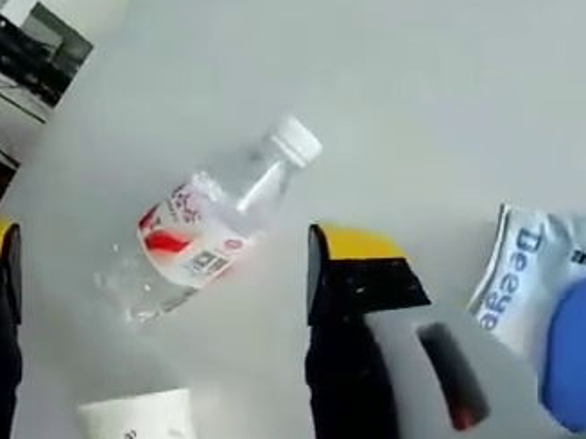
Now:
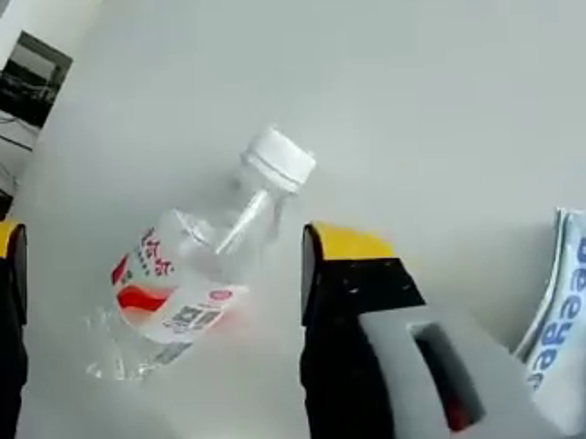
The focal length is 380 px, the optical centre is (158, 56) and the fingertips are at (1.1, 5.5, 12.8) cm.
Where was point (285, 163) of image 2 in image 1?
[299, 144]
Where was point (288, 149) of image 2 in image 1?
[302, 134]
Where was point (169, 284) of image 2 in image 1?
[195, 229]
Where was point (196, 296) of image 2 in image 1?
[215, 242]
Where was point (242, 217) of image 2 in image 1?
[259, 182]
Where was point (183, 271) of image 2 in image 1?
[208, 220]
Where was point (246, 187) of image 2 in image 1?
[265, 159]
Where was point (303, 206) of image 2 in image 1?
[301, 195]
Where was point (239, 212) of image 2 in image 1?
[256, 179]
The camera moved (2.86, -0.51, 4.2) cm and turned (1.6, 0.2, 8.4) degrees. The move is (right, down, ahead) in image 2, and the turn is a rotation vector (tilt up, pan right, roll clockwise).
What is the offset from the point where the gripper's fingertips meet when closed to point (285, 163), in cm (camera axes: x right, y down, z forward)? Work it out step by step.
Match in image 1: (299, 144)
Lens distortion: too large to triangulate
Depth ≈ 15.2 cm
Right of the camera ≈ 5.5 cm
Down from the camera ≈ 4.6 cm
Offset = (right, down, depth) - fingertips = (5.5, 4.6, 15.2) - (1.1, 5.5, 12.8) = (4.4, -0.9, 2.4) cm
Between the fingers? no
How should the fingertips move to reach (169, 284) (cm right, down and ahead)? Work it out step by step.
Match in image 1: (195, 229)
Lens distortion: too large to triangulate
Depth ≈ 14.5 cm
Right of the camera ≈ 0.5 cm
Down from the camera ≈ 10.0 cm
Offset = (right, down, depth) - fingertips = (0.5, 10.0, 14.5) - (1.1, 5.5, 12.8) = (-0.6, 4.5, 1.7) cm
Between the fingers? no
